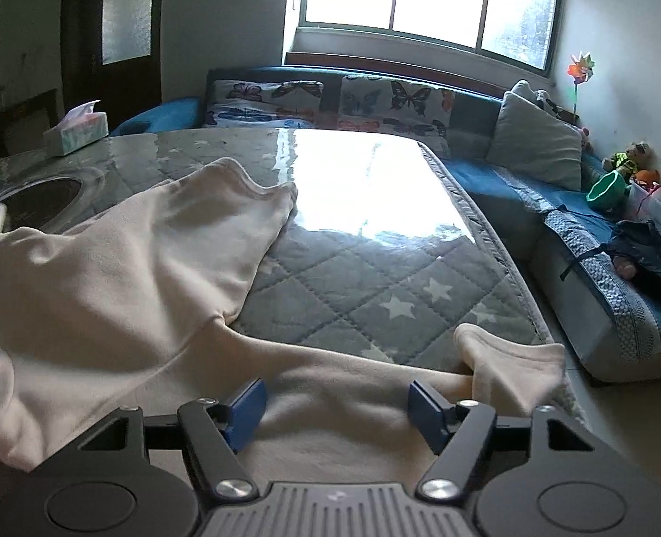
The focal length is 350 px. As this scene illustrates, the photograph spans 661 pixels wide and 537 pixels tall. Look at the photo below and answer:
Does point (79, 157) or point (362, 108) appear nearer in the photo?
point (79, 157)

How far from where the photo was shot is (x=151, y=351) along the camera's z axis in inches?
6.51

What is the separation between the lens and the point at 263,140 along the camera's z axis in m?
0.538

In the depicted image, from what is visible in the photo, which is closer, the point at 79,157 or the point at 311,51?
the point at 79,157

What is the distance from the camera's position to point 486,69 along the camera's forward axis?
2230mm

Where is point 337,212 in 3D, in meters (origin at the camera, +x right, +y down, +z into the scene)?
(0.007, -0.054, 0.336)

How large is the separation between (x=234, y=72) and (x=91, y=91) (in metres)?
1.310

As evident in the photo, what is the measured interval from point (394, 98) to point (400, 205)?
1598mm

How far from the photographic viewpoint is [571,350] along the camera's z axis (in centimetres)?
109.9

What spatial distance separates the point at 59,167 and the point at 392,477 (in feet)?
2.179

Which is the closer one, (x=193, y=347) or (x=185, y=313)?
(x=193, y=347)

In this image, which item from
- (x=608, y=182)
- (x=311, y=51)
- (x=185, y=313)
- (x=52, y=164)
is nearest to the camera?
(x=185, y=313)

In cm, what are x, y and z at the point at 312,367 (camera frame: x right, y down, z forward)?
(-0.8, 4.6, 16.1)

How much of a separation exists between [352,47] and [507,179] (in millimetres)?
1526

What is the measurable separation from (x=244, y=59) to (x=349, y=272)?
205.0 cm

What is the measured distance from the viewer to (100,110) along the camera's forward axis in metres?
2.039

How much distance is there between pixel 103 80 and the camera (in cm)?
193.4

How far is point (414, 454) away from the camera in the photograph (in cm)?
13.9

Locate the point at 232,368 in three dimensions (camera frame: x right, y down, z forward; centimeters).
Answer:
(-4.6, 4.6, 15.5)

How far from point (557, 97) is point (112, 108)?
11.223 ft

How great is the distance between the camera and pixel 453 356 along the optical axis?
0.644 feet

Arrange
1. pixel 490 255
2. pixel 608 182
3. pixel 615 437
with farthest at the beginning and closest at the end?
1. pixel 608 182
2. pixel 615 437
3. pixel 490 255

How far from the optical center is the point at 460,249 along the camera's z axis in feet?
0.980
